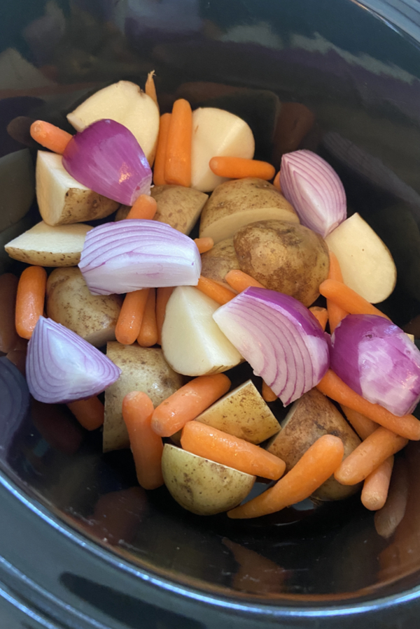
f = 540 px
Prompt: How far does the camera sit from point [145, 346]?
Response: Point [145, 346] sits about 33.7 centimetres away.

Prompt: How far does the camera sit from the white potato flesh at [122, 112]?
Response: The white potato flesh at [122, 112] sits about 34.9 centimetres away.

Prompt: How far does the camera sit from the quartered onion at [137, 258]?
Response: The quartered onion at [137, 258] sits about 30.8 centimetres away.

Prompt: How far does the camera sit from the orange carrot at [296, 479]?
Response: The orange carrot at [296, 479] sits about 29.5 centimetres away.

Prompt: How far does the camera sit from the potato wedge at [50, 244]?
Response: The potato wedge at [50, 244] sits about 32.4 centimetres away.

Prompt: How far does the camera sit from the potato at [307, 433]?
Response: The potato at [307, 433] sits about 31.0 centimetres away.

